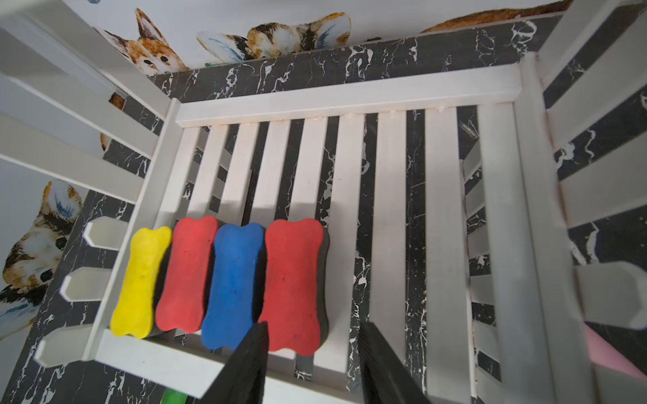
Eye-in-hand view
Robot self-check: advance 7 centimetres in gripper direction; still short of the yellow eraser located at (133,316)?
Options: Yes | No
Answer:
No
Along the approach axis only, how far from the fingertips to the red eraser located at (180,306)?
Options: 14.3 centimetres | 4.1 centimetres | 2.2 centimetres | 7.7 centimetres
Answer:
4.1 centimetres
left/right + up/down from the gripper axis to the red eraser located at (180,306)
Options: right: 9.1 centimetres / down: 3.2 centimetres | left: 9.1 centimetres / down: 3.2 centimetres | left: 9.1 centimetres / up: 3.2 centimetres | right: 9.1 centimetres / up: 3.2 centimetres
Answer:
left: 9.1 centimetres / down: 3.2 centimetres
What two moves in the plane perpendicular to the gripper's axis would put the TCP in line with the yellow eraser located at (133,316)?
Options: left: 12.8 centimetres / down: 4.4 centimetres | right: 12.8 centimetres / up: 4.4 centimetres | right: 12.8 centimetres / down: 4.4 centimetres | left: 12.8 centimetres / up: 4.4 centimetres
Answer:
left: 12.8 centimetres / down: 4.4 centimetres
